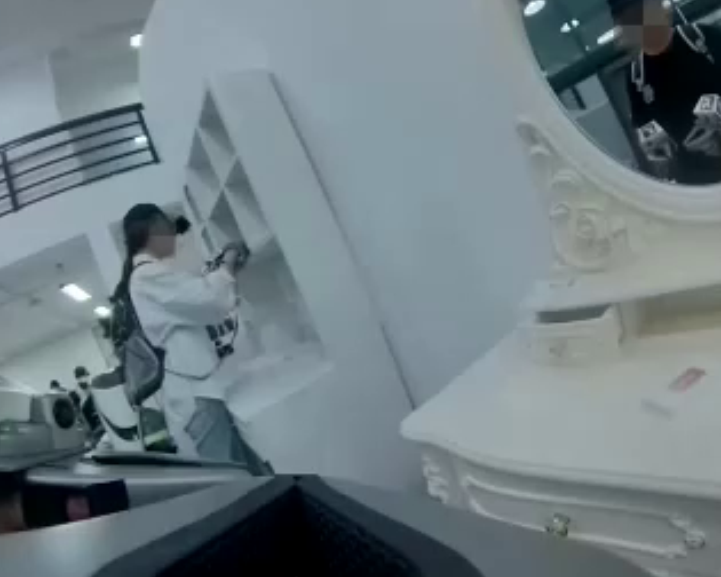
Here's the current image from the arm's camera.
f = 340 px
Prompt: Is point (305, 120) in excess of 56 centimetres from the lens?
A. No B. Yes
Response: B

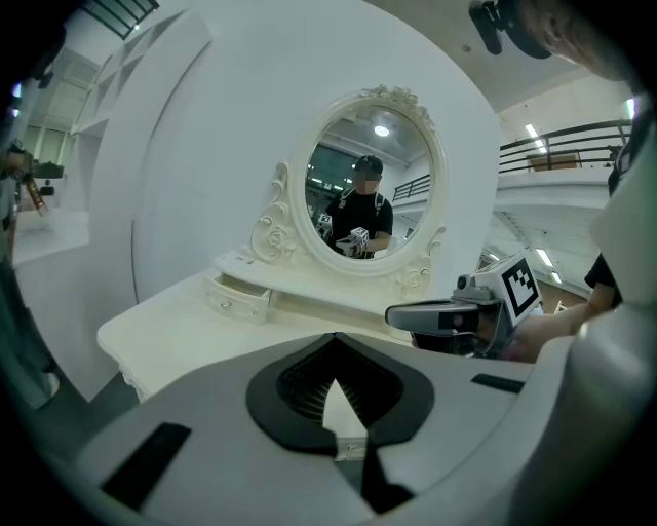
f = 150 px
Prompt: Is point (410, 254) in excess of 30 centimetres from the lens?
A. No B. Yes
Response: B

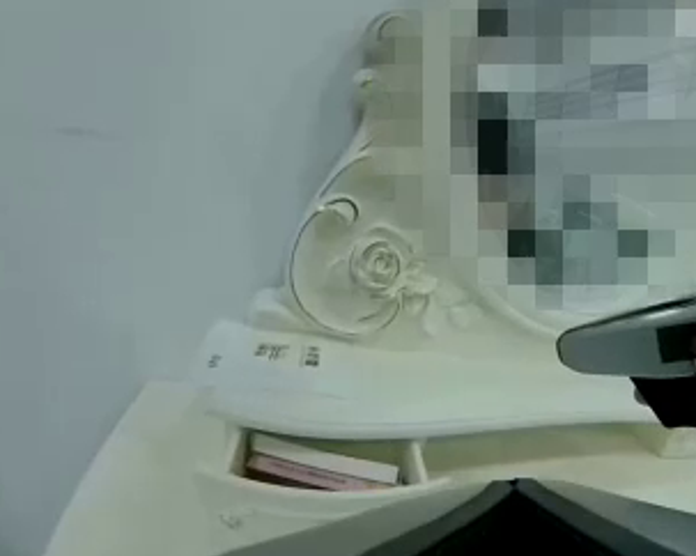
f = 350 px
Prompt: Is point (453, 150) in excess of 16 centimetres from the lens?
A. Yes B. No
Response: A

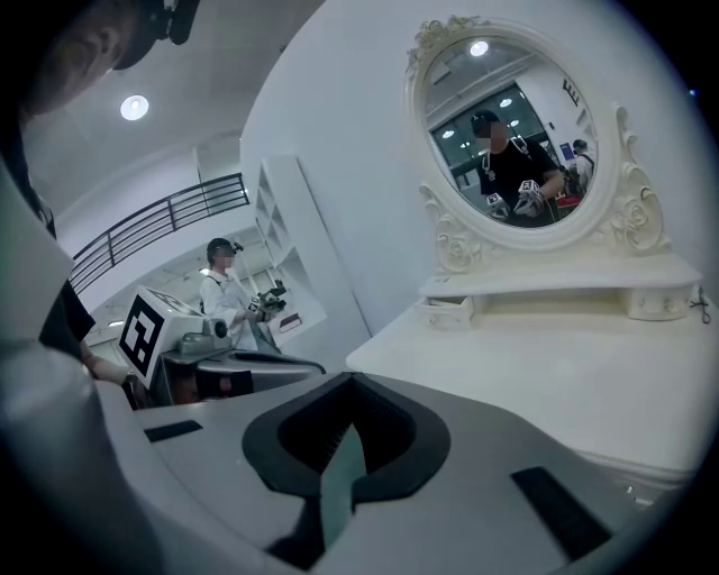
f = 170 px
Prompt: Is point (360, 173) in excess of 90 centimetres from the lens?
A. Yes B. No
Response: B

